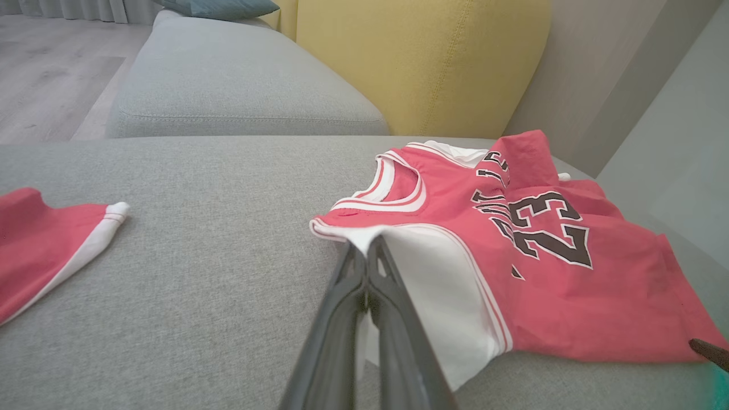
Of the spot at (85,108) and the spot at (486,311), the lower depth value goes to the spot at (486,311).
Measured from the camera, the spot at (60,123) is 961 millimeters away.
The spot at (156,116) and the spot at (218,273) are 414 millimeters apart.
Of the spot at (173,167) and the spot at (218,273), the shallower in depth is the spot at (218,273).
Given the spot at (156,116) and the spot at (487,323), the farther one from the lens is the spot at (156,116).
